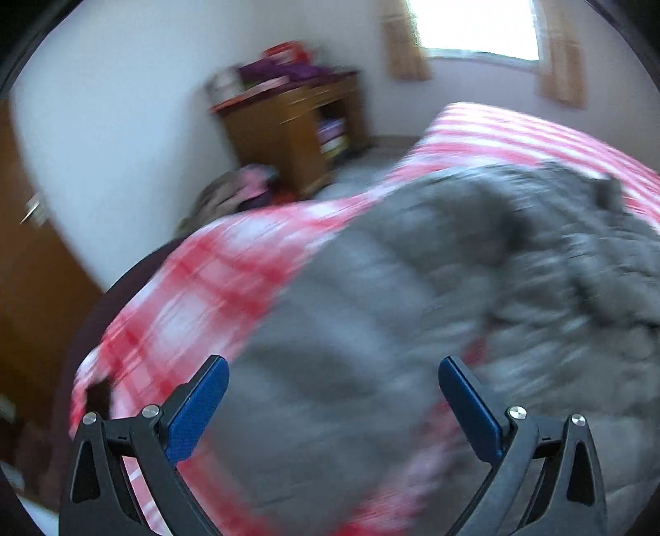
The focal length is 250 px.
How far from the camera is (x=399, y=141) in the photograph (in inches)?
73.59

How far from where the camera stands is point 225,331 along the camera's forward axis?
0.717 ft

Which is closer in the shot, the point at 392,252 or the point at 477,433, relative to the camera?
the point at 477,433

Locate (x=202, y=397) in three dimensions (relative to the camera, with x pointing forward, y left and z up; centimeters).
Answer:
(7.8, 4.7, -4.1)

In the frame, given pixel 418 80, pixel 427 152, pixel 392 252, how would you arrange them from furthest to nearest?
1. pixel 418 80
2. pixel 427 152
3. pixel 392 252

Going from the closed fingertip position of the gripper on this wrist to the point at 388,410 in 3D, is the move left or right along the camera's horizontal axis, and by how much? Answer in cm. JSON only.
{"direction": "right", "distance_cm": 3.1}

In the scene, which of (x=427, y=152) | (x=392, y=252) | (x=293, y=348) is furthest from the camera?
(x=427, y=152)

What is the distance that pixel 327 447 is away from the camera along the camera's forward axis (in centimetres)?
11.2

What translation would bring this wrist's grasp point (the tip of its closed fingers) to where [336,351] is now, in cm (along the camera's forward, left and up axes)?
(1.8, -0.3, -0.4)

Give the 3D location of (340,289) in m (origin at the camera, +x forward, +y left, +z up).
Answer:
(0.187, -0.006, -0.003)

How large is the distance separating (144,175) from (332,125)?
1254mm

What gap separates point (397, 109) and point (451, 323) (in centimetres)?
213.5

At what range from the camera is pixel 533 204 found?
184 mm

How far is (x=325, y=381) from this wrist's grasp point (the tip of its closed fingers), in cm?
2.2

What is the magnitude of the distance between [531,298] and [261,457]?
214 millimetres

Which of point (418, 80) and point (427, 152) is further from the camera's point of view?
point (418, 80)

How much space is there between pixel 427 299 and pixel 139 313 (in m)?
0.328

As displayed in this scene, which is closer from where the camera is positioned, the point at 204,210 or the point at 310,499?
the point at 310,499

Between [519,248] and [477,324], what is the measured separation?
0.318 feet

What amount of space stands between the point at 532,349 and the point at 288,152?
142.9 cm

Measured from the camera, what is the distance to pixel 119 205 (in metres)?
0.930

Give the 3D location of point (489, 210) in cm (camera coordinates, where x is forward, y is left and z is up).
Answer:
(20.4, -15.1, 7.3)

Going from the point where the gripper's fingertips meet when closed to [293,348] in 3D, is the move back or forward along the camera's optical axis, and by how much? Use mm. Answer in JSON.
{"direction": "forward", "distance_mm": 23}

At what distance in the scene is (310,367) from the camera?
144 mm

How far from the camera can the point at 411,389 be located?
0.430 feet

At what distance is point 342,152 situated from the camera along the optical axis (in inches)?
68.69

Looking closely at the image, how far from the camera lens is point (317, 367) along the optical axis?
14.4 cm
